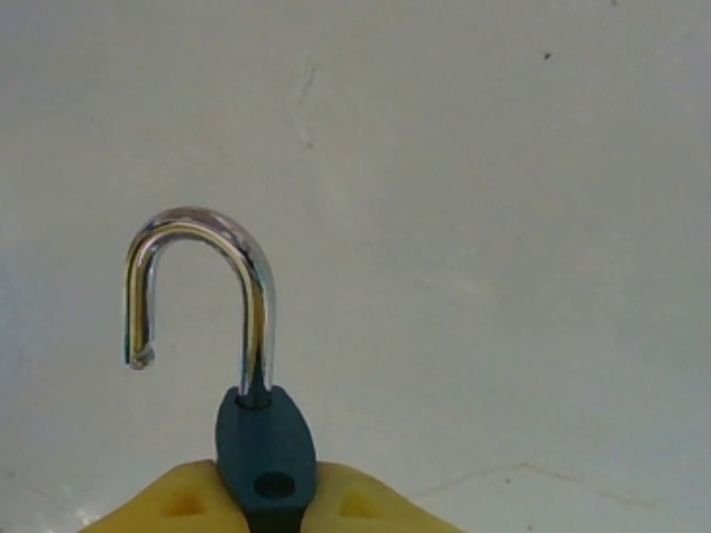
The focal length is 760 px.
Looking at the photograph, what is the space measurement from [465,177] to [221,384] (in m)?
0.081

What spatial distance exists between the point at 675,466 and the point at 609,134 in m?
0.048

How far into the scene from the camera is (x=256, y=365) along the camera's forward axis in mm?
94

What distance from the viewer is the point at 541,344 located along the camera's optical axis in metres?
0.118

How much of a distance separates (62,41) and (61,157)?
0.096ft

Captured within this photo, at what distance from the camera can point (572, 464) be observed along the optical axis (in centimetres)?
12.2

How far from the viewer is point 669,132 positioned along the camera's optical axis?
9.8 cm

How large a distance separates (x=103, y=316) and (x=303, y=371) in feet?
0.219

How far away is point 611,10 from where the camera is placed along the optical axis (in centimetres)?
9.7

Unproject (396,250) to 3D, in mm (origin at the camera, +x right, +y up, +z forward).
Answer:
(6, 3, 128)

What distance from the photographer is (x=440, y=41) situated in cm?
11.1

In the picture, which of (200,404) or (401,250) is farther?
(200,404)

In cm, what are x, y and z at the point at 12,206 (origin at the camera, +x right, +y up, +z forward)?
(-9.4, 1.6, 20.0)

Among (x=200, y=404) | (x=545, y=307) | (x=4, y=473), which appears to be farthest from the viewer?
(x=4, y=473)

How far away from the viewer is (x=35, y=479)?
0.825 feet

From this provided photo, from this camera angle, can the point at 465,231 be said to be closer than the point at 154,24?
Yes

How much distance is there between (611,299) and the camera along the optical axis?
0.359 feet
